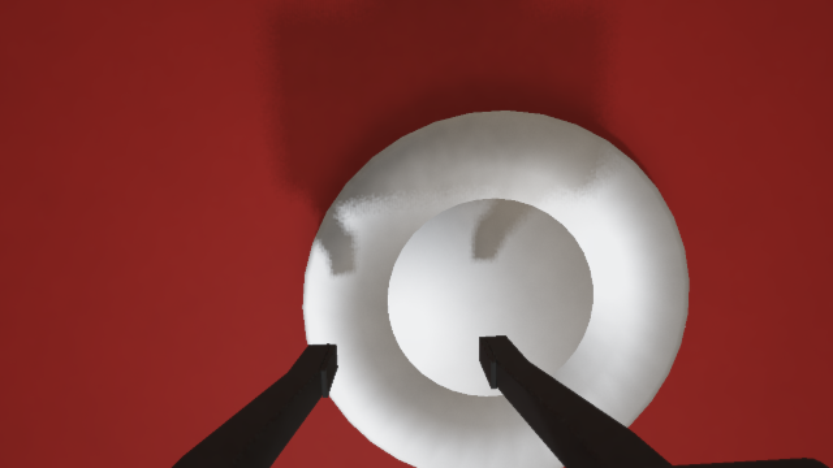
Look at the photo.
Tell me whether the plate near column 493, row 264 is above or below the gripper axis in the wrist view, and how far. Answer: up by 2.4 cm
Would a move to the left bring the gripper in line with the plate near column 493, row 264? Reply YES or NO. Answer: NO
What direction, left or right, puts the gripper in line with the spot at column 719, row 445? Answer: right
How far up or down in the gripper frame must the TCP shift to be aligned with the spot at column 70, row 248? Answer: up by 3.3 cm
